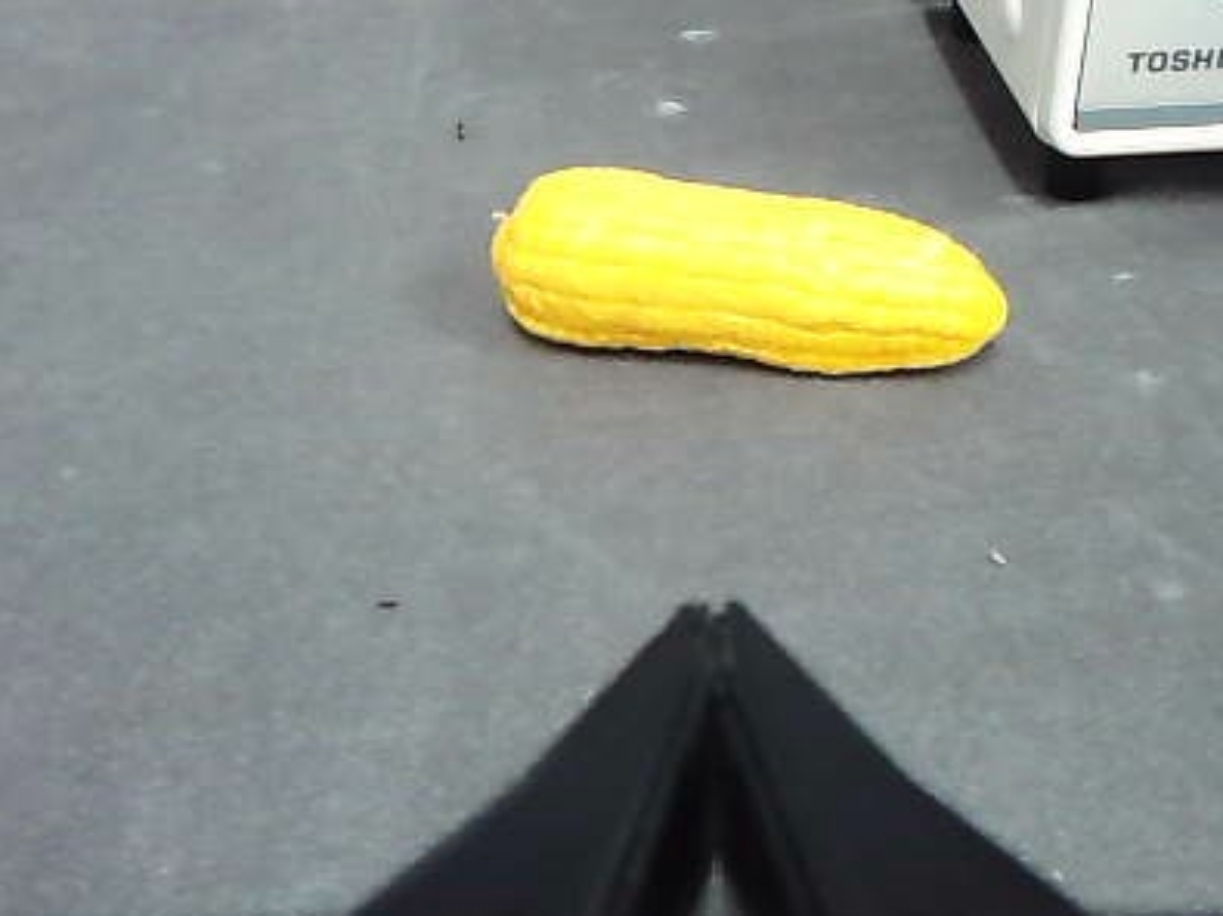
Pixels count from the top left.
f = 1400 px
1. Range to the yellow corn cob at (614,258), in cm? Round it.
36 centimeters
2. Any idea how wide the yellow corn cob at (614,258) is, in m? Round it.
0.04 meters
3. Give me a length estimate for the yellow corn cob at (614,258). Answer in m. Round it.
0.13 meters
